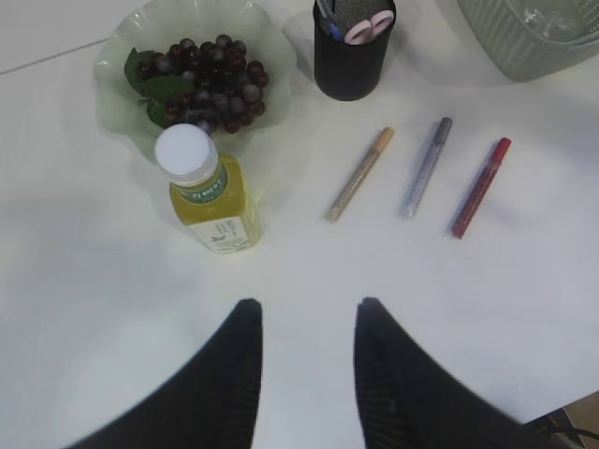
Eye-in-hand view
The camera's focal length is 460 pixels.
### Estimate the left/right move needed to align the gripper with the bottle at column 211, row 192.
Just about 7.0 cm left.

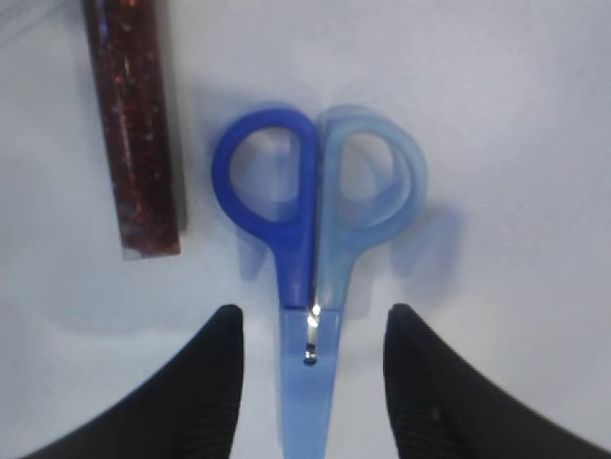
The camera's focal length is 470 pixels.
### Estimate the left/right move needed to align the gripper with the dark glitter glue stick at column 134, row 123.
Just about 4.0 cm left.

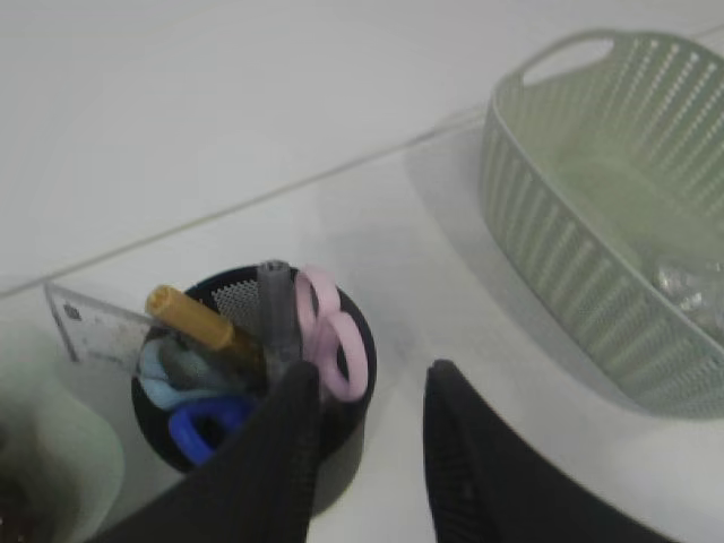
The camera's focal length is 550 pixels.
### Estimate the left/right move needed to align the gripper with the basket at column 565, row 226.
Just about 9.1 cm right.

